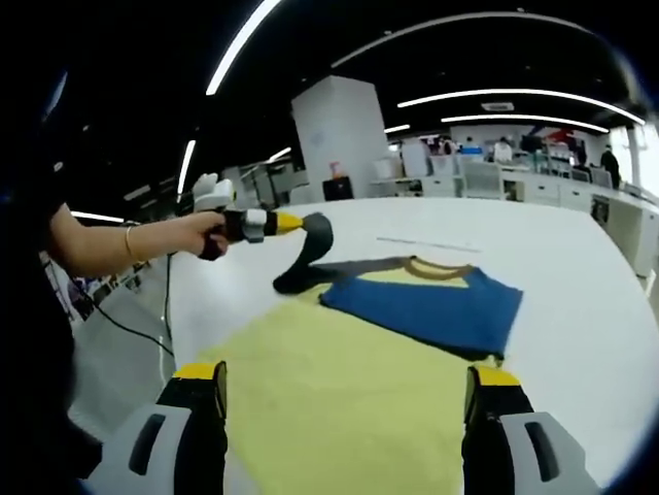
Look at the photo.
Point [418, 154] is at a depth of 220cm.
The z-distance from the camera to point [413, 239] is 55cm.
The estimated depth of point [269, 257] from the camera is 67cm.
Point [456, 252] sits 43cm from the camera.
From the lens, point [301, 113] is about 291cm away.
